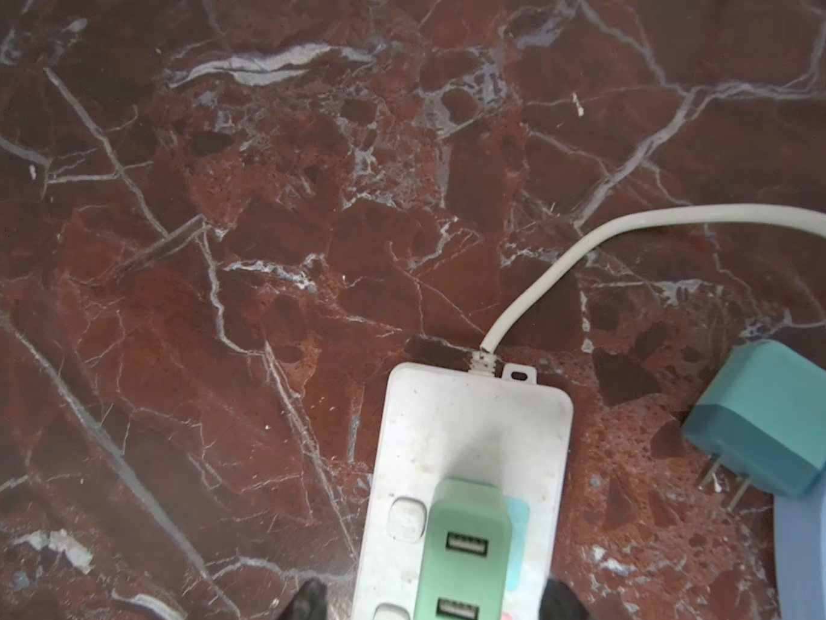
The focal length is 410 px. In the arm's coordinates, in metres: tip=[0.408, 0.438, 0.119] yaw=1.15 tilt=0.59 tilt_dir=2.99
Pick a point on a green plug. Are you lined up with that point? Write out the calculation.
Green plug: pixel (460, 569)
Spot straight below the gripper: (442, 553)
Offset right in the picture ≈ 0.005 m
Offset up in the picture ≈ -0.004 m
Picture right, in the arm's axes = (cos(yaw), sin(yaw)) = (cos(1.15), sin(1.15)) = (0.408, 0.913)
Picture up, in the arm's axes = (-sin(yaw), cos(yaw)) = (-0.913, 0.408)
Move = offset right × picture right + offset up × picture up = 0.005 × (0.408, 0.913) + (-0.004) × (-0.913, 0.408) = (0.006, 0.003) m
Goal = tip + move = (0.408, 0.438) + (0.006, 0.003) = (0.414, 0.441) m
Distance to move = √(0.006² + 0.003²) = 0.007 m
Lined up (within 0.02 m)? 0.007 < 0.02, so yes
